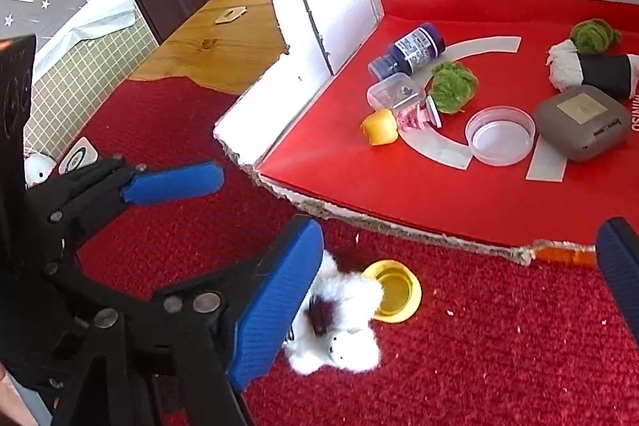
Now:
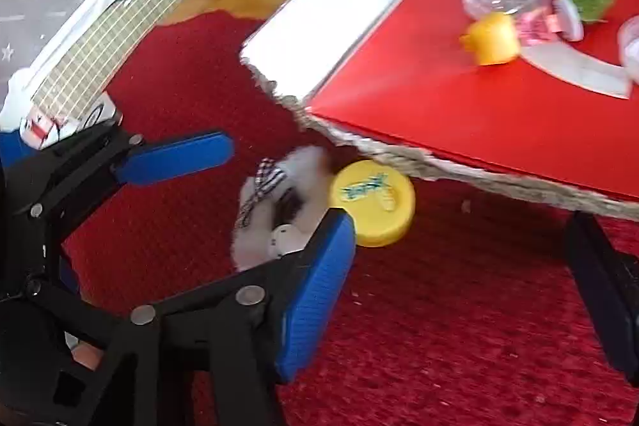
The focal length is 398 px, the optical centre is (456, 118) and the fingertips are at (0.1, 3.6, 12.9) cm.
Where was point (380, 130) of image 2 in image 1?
[304, 187]
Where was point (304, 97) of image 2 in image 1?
[255, 162]
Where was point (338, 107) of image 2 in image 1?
[278, 170]
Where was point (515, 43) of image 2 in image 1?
[394, 131]
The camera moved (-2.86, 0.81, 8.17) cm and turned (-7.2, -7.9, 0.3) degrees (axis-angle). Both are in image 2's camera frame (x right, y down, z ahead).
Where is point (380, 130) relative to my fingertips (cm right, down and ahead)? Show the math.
In image 1: (304, 187)
Lens distortion: too large to triangulate
Depth ≈ 16.2 cm
Right of the camera = (x − centre x) × depth / focal length = (380 − 456) × 16.2 / 398 = -3.1 cm
Down from the camera = (y − centre y) × depth / focal length = (130 − 118) × 16.2 / 398 = 0.5 cm
From the fingertips = (right, down, depth) − fingertips = (-3.1, 0.5, 16.2) − (0.1, 3.6, 12.9) = (-3.2, -3.1, 3.3) cm
If I closed now, would that point be between the fingertips? no
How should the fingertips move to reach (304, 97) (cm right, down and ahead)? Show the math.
In image 1: (255, 162)
Lens distortion: too large to triangulate
Depth ≈ 18.7 cm
Right of the camera ≈ -7.6 cm
Down from the camera ≈ -1.0 cm
From the fingertips = (right, down, depth) − fingertips = (-7.6, -1.0, 18.7) − (0.1, 3.6, 12.9) = (-7.7, -4.6, 5.8) cm
If I closed now, would that point be between the fingertips? no
